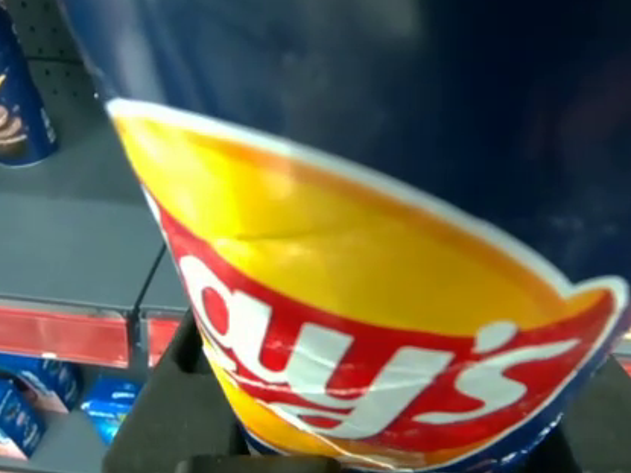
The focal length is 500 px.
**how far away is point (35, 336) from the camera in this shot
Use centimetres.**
It's roughly 40.3 cm from the lens.

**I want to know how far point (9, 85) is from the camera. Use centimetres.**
About 49.7 cm from the camera.

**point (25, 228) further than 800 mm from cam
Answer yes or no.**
No.

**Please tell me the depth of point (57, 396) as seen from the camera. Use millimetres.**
Approximately 700 mm.

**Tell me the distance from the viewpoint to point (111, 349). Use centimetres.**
Close to 40.2 cm.

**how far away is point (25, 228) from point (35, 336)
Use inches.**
Somewhere around 4.1 in.

